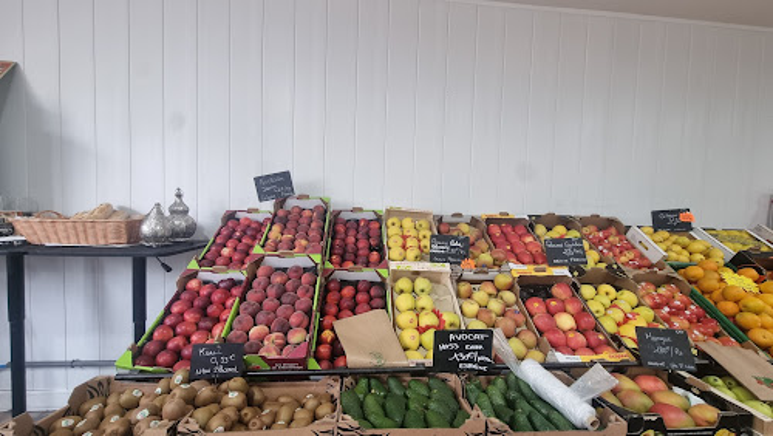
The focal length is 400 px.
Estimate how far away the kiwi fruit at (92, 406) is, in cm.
151.9
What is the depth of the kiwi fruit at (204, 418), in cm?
140.2
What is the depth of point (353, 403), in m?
1.49
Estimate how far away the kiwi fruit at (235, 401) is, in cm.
150.9
